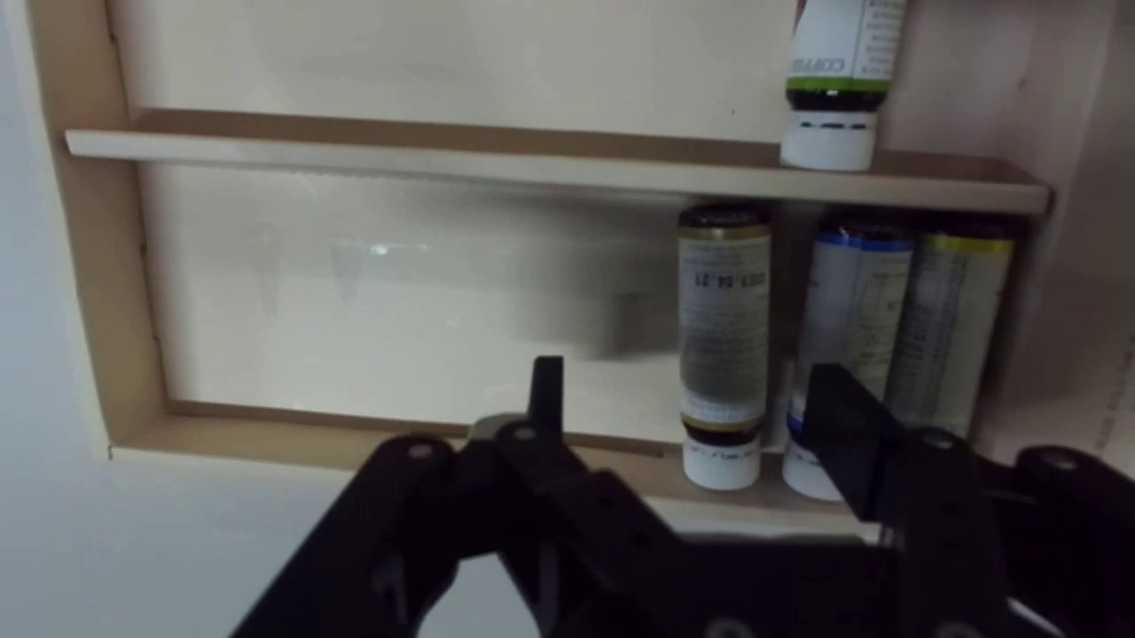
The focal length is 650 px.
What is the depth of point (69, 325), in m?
0.185
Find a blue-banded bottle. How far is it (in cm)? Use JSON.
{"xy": [854, 297], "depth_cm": 16.5}
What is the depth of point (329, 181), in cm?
18.7
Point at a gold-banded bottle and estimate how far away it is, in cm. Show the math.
Location: (724, 329)
Endpoints: (724, 205), (724, 490)
Size in pixels = 490 - 205 = 285 px
Real size ~ 8.1 cm
Distance from the camera = focal length * real size / size in pixels = 650 * 8.1 / 285 = 18.5 cm
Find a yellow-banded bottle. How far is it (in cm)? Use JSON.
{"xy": [958, 320], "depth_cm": 16.4}
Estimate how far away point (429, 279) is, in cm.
19.4
